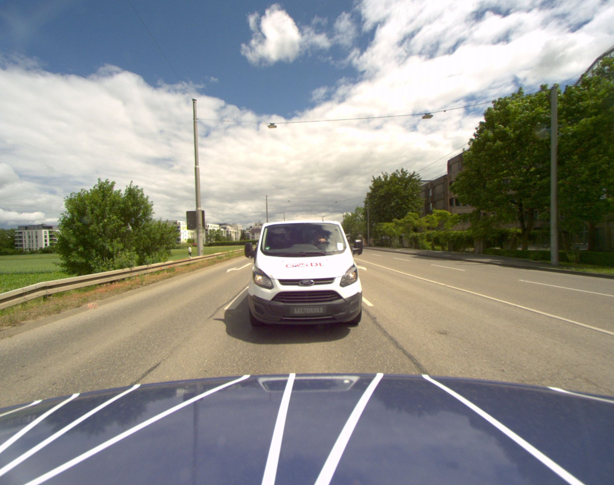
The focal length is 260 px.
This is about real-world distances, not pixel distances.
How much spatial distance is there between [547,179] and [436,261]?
822cm

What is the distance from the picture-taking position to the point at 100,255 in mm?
7801

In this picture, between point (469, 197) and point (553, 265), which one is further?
point (469, 197)

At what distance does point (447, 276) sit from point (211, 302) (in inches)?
393

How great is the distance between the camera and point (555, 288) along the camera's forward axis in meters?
8.71

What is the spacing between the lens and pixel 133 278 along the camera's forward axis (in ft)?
28.8

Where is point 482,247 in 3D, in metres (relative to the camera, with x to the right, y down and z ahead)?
(16.35, 0.48, 25.22)

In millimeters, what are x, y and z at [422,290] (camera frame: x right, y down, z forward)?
(3589, 1505, 8334)

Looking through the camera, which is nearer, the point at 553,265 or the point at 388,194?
the point at 553,265

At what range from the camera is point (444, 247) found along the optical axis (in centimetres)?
3138

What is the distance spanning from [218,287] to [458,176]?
962 inches

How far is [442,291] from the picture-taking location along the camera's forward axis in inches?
320

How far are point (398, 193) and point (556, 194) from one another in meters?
34.5

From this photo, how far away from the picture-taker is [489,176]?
20644 mm

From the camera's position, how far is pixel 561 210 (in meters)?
16.1

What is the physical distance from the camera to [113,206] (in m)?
7.94

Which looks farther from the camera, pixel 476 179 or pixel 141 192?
pixel 476 179

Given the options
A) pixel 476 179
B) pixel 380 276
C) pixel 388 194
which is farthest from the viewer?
pixel 388 194

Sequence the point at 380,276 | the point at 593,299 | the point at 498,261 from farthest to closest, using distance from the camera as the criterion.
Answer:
the point at 498,261, the point at 380,276, the point at 593,299

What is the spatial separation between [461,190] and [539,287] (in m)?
17.1

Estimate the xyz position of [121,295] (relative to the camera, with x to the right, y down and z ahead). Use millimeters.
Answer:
(-5346, 1513, 7148)

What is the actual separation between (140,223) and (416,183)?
4792cm

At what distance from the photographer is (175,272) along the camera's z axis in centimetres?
1116
